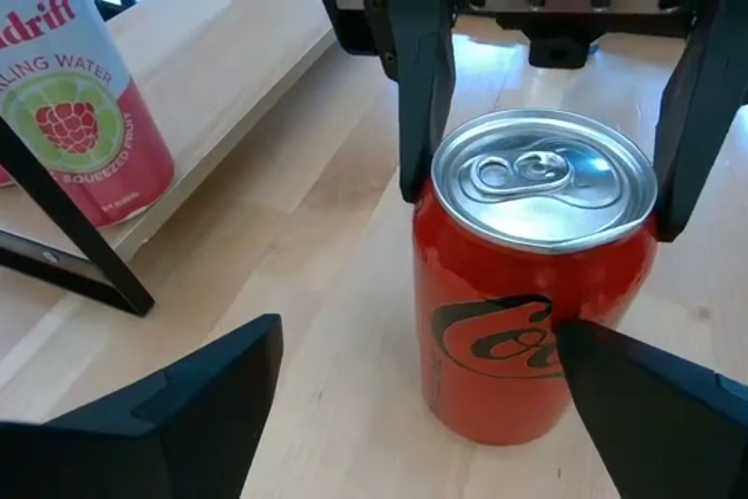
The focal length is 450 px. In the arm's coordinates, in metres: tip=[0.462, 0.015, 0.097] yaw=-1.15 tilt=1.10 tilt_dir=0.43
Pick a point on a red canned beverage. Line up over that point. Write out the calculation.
Red canned beverage: pixel (535, 240)
Going straight down, the gripper lands at: (411, 468)
Error right in the picture ≈ 0.026 m
Error up in the picture ≈ 0.012 m
Picture right, in the arm's axes = (cos(yaw), sin(yaw)) = (cos(-1.15), sin(-1.15)) = (0.408, -0.913)
Picture up, in the arm's axes = (-sin(yaw), cos(yaw)) = (0.913, 0.408)
Move = error right × picture right + error up × picture up = 0.026 × (0.408, -0.913) + 0.012 × (0.913, 0.408) = (0.022, -0.019) m
New position = tip + move = (0.462, 0.015) + (0.022, -0.019) = (0.484, -0.004) m
Length of the move = √(0.022² + (-0.019)²) = 0.029 m
Lined up before moving (within 0.02 m)? 0.029 ≥ 0.02, so no
